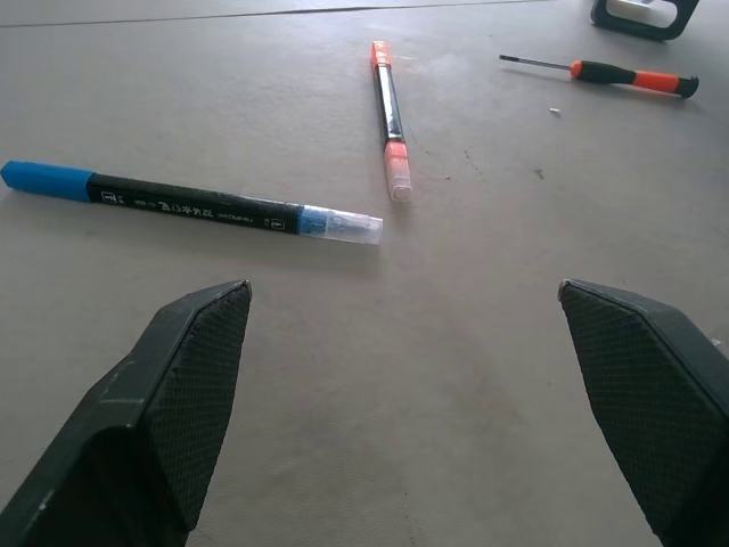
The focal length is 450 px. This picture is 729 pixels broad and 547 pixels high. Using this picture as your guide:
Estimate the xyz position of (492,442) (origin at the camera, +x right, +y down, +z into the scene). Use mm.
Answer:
(36, 48, 128)

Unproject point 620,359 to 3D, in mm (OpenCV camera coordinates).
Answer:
(44, 15, 78)

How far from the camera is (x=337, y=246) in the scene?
0.170m

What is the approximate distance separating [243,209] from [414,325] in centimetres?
7.7

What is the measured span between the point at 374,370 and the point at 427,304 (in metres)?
0.033

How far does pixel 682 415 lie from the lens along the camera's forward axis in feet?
0.206

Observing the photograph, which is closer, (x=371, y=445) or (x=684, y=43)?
(x=371, y=445)

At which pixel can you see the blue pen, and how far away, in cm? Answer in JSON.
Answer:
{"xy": [194, 205], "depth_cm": 16.8}

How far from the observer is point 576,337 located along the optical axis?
3.66 inches

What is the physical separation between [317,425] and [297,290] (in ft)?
0.158

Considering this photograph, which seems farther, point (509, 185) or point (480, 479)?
point (509, 185)

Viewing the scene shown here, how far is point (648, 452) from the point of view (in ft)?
0.228

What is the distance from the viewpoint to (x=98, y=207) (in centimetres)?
16.9

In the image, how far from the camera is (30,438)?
110 millimetres

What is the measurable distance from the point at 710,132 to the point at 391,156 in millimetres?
221

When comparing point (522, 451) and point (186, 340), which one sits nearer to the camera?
point (186, 340)

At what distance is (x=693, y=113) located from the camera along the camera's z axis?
0.295 metres

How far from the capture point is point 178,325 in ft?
0.237
